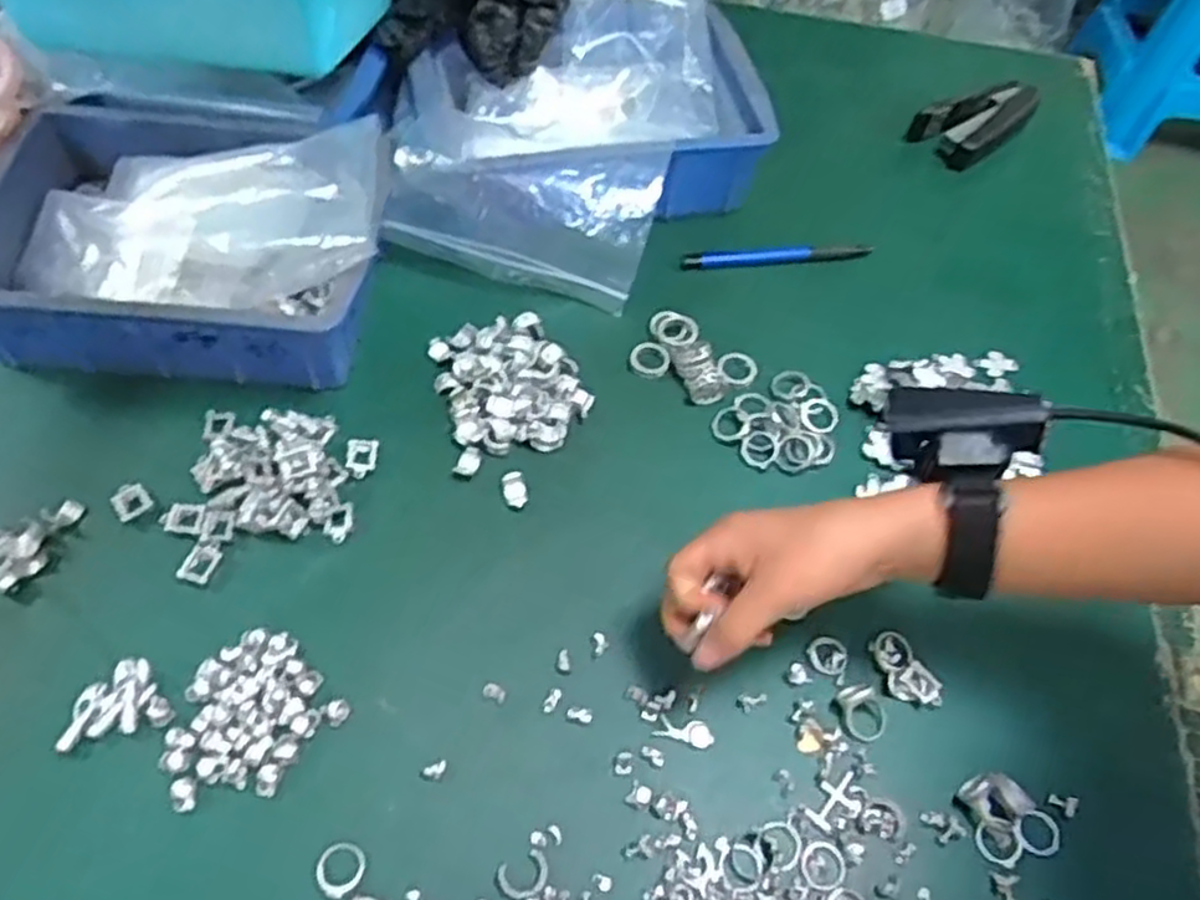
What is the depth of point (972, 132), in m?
0.739
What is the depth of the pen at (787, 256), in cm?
66.2
